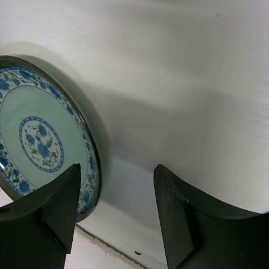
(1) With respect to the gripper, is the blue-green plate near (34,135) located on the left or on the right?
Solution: left
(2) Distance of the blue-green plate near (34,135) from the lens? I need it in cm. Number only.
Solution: 19.8
